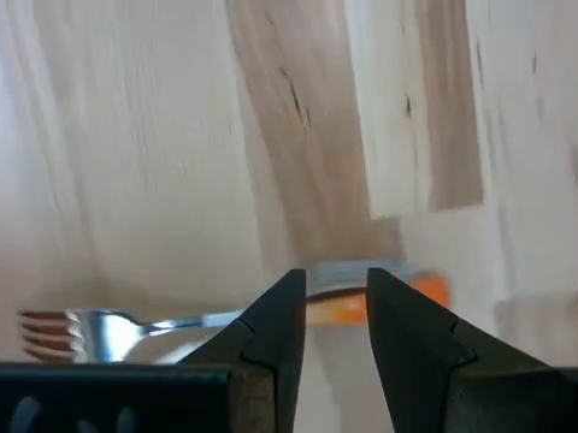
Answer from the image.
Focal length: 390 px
To line the tool tip up with the orange-handled fork at 100,327, do you move up or down in the image? Format: JSON
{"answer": "down"}
what's the forward distance to the orange-handled fork at 100,327 from the fingertips along the tool axis
Give it in meters. Format: JSON
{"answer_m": 0.029}
Relative to my gripper, is the orange-handled fork at 100,327 on the left or the right? Format: JSON
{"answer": "left"}
